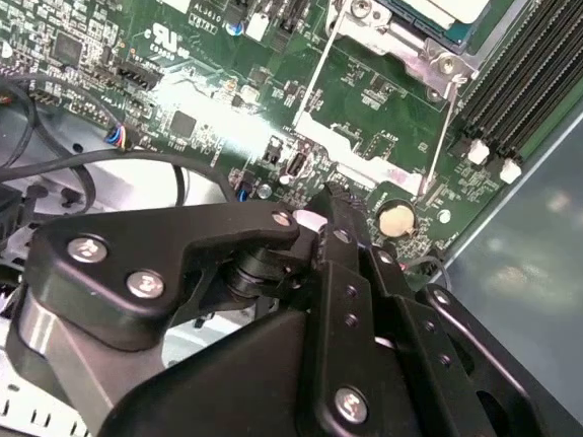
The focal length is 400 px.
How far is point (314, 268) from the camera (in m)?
0.105
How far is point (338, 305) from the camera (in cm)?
8.4
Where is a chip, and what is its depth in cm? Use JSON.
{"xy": [67, 51], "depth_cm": 18.2}
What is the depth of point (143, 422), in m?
0.052
